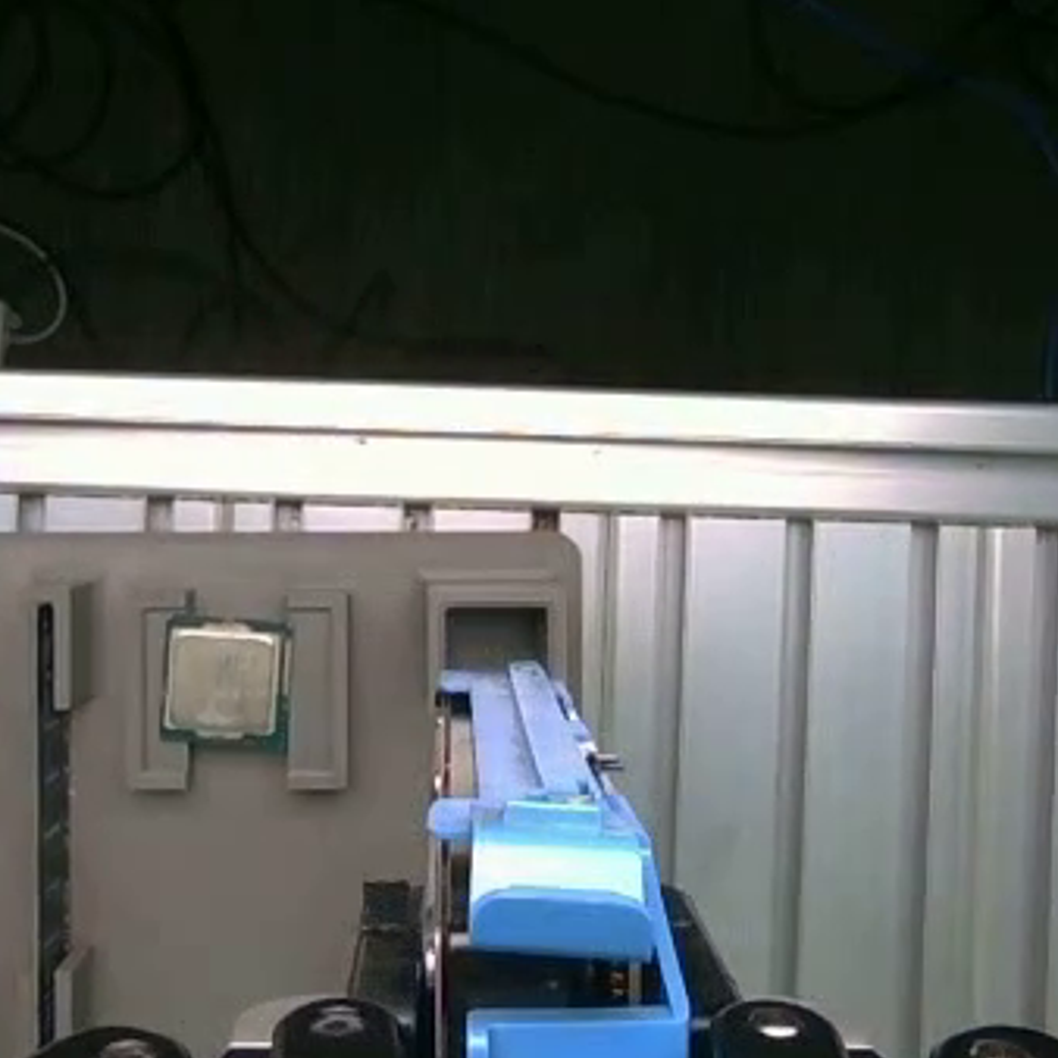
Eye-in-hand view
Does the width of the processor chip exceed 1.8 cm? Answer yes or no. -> yes
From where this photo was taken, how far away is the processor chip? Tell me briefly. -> Looks like 36.4 cm.
